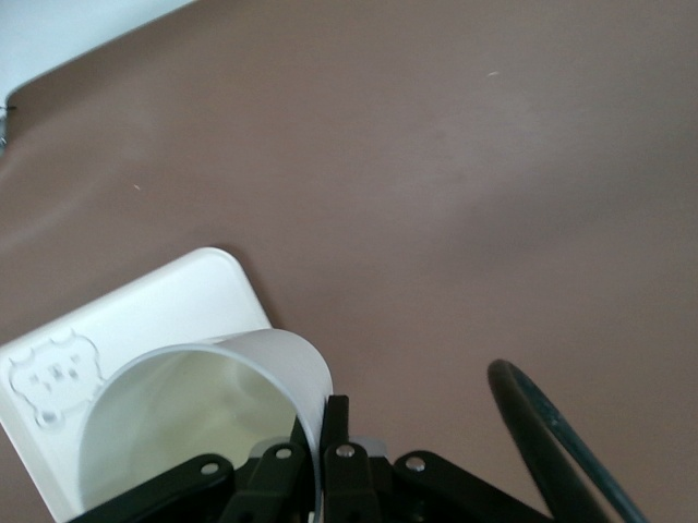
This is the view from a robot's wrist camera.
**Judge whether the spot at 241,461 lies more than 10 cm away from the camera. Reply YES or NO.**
YES

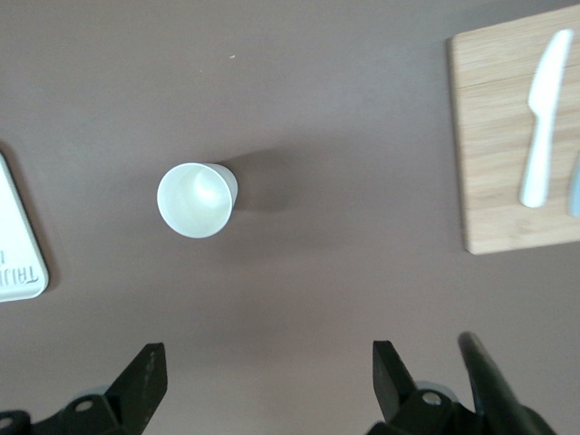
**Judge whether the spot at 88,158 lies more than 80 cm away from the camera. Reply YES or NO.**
NO

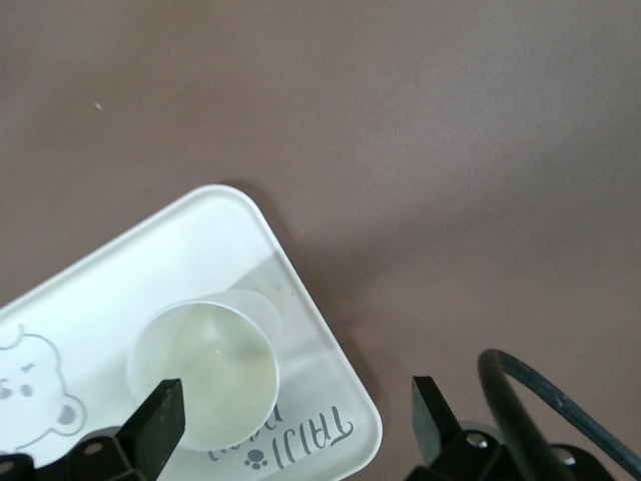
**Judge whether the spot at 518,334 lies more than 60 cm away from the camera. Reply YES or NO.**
NO

